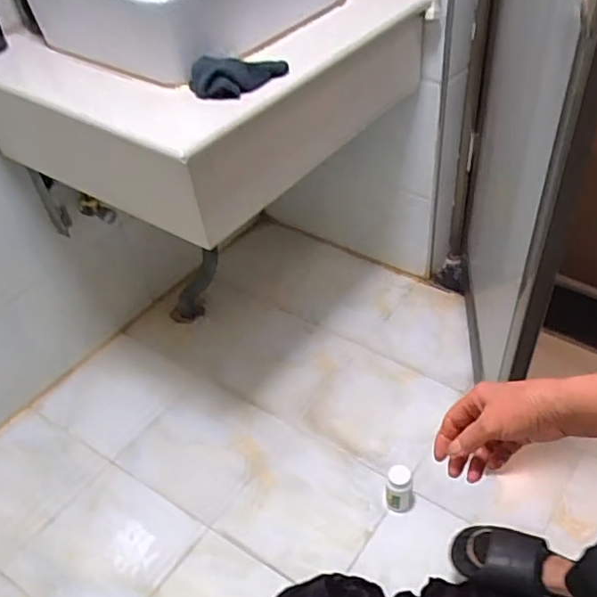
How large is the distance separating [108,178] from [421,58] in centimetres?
68.0

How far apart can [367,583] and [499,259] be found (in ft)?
3.44

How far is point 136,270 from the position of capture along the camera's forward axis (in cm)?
159.7

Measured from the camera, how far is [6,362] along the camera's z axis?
1.47 meters

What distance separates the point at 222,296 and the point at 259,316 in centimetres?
15.3

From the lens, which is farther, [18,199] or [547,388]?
[18,199]

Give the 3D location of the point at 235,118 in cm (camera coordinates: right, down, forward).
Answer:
(-8.7, -26.0, 94.2)

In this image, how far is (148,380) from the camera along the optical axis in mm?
1528

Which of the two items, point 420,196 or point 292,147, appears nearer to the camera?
point 292,147

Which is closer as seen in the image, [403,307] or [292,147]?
[292,147]

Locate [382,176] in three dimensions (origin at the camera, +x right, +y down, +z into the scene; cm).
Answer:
(20.8, -29.0, 150.5)

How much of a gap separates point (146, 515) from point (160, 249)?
653mm

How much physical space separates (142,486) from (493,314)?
1033 millimetres

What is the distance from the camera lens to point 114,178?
1.04 m

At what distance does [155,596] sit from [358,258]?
1063 millimetres

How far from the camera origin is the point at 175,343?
1.62 meters

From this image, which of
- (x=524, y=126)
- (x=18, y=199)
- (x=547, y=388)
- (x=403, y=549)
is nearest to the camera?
(x=547, y=388)

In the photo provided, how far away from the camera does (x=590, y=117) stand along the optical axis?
77.2 cm

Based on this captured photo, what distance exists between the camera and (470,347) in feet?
4.99

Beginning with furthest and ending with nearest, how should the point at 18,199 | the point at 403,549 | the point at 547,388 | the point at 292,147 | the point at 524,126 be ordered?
the point at 524,126, the point at 18,199, the point at 403,549, the point at 292,147, the point at 547,388

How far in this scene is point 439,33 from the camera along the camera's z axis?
1266mm

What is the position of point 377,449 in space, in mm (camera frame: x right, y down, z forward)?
(180, 344, 1353)

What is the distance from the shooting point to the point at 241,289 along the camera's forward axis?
175.9cm
